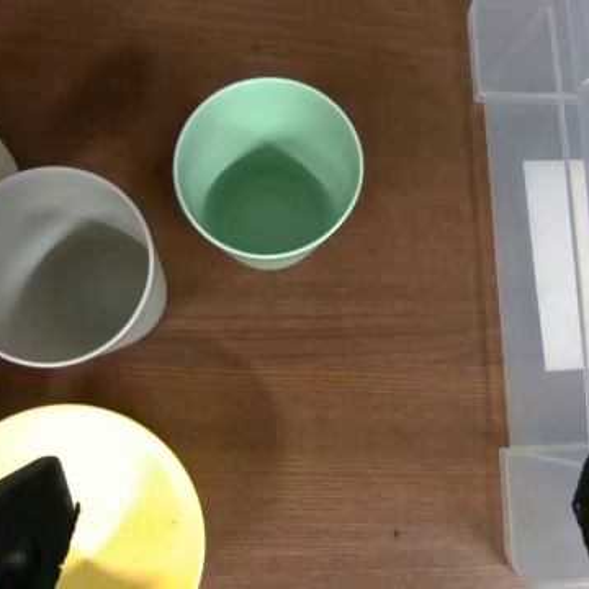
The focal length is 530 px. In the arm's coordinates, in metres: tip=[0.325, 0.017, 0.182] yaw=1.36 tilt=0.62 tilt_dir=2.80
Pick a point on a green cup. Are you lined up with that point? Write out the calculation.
Green cup: at (269, 166)
Going straight down, the gripper lands at: (294, 416)
Offset right in the picture ≈ -0.018 m
Offset up in the picture ≈ 0.135 m
Picture right, in the arm's axes = (cos(yaw), sin(yaw)) = (cos(1.36), sin(1.36)) = (0.209, 0.978)
Picture up, in the arm's axes = (-sin(yaw), cos(yaw)) = (-0.978, 0.209)
Move = offset right × picture right + offset up × picture up = -0.018 × (0.209, 0.978) + 0.135 × (-0.978, 0.209) = (-0.136, 0.011) m
Goal = tip + move = (0.325, 0.017) + (-0.136, 0.011) = (0.189, 0.028) m
Length of the move = √((-0.136)² + 0.011²) = 0.136 m
Lined up (within 0.02 m)? 0.136 ≥ 0.02, so no
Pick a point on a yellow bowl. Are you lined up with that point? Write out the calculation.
Yellow bowl: at (138, 542)
Going straight down, the gripper lands at: (294, 416)
Offset right in the picture ≈ -0.077 m
Offset up in the picture ≈ -0.064 m
Picture right, in the arm's axes = (cos(yaw), sin(yaw)) = (cos(1.36), sin(1.36)) = (0.209, 0.978)
Picture up, in the arm's axes = (-sin(yaw), cos(yaw)) = (-0.978, 0.209)
Move = offset right × picture right + offset up × picture up = -0.077 × (0.209, 0.978) + (-0.064) × (-0.978, 0.209) = (0.046, -0.089) m
Goal = tip + move = (0.325, 0.017) + (0.046, -0.089) = (0.371, -0.072) m
Length of the move = √(0.046² + (-0.089)²) = 0.100 m
Lined up (within 0.02 m)? 0.100 ≥ 0.02, so no
